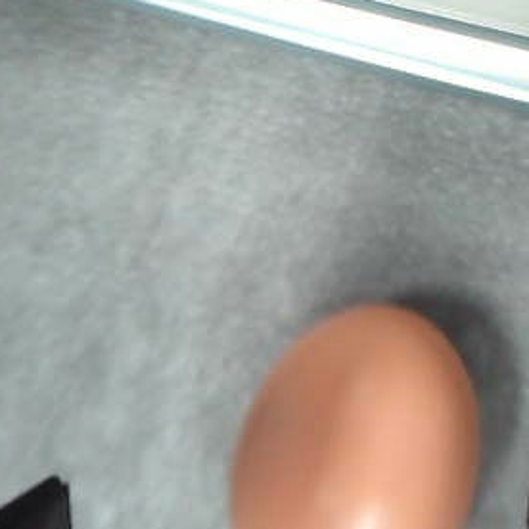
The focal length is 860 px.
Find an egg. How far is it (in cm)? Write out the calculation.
Pixel: (357, 468)
Opposite edges: (244, 421), (465, 523)
Size in pixels = sqrt((465 - 244)^2 + (523 - 421)^2) = 243 px
Physical size: about 4.3 cm
Depth = focal length * physical size / size in pixels = 860 * 4.3 / 243 = 15.2 cm
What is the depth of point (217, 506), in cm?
18.3
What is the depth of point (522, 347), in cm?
18.0
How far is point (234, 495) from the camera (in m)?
0.157
